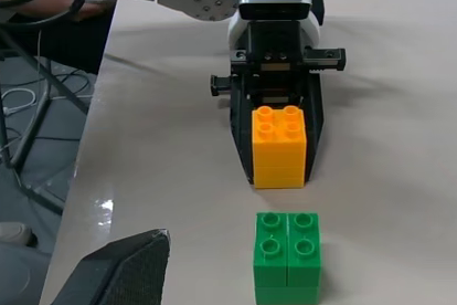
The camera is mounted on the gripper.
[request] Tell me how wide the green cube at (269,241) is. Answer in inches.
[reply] 0.6 inches
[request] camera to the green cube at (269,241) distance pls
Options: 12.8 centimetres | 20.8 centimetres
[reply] 20.8 centimetres
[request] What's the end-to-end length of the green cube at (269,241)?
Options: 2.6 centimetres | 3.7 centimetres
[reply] 3.7 centimetres
